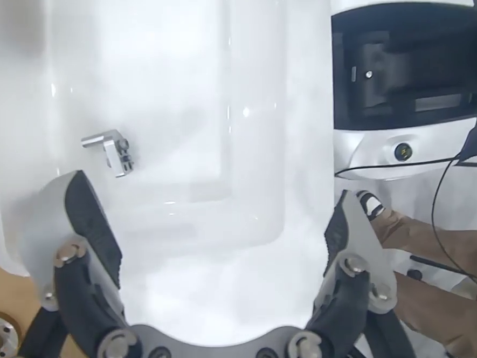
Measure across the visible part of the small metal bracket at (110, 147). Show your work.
True size ≈ 4.5 cm
Opposite edges: (96, 134), (132, 168)
Size in pixels = √((132 − 96)² + (168 − 134)²) = 50 px
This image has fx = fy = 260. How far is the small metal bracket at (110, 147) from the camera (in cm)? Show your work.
Distance from the camera = focal length × true size ÷ size in pixels = 260 × 4.5 ÷ 50 = 23.4 cm
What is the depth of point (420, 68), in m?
0.636
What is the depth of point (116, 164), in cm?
23.5
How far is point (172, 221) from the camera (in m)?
0.278
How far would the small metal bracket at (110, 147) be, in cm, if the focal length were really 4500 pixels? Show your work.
Distance from the camera = focal length × true size ÷ size in pixels = 4500 × 4.5 ÷ 50 = 405.0 cm
